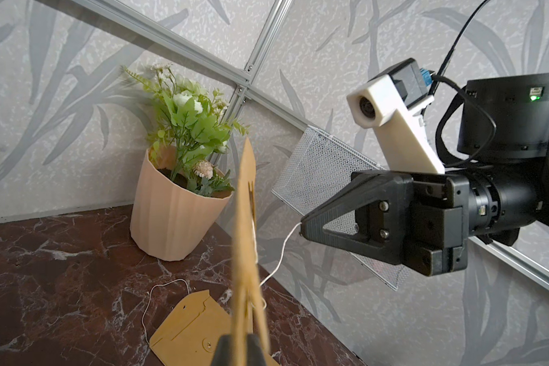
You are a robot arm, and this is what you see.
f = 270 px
Work out how far the gripper fingertips are from the potted plant at (x=182, y=191). A rough figure will do. Say it as you would aloud.

Forty-two centimetres.

